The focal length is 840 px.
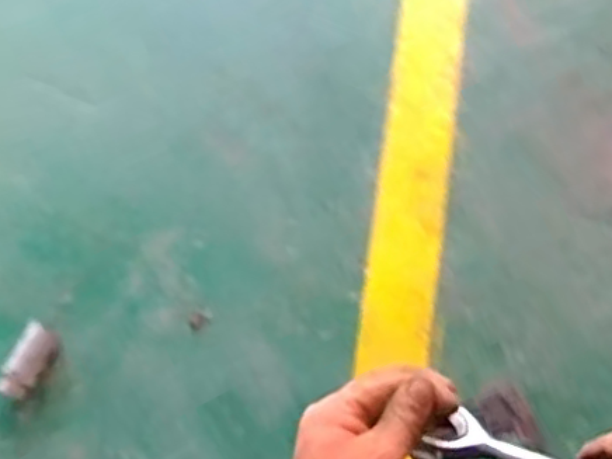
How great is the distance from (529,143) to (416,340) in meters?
0.441

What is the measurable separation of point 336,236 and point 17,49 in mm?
733

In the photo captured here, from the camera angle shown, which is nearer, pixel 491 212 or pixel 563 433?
pixel 563 433

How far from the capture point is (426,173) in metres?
1.554

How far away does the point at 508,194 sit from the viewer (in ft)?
5.067

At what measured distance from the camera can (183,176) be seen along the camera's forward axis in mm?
1598

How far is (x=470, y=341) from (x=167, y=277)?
0.556 m

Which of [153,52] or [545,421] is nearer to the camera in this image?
[545,421]

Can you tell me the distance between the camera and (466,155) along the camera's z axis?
1.566 metres

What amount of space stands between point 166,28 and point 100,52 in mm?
135

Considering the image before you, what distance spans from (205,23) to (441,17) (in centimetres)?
46.9

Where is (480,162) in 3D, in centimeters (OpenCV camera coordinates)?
(33.0, -12.7, 156.2)

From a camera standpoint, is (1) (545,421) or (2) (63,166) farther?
(2) (63,166)

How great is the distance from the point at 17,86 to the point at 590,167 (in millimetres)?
1109

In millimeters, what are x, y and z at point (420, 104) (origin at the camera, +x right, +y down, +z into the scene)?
(221, -241, 1606)

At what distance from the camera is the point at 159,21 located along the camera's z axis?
1.692m

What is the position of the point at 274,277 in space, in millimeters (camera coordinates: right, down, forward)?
(-55, 86, 1521)

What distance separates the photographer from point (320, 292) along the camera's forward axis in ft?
4.910

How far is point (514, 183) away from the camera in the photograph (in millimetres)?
1548

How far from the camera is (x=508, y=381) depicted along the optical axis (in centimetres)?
137.2

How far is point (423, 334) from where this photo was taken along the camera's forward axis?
1.449m
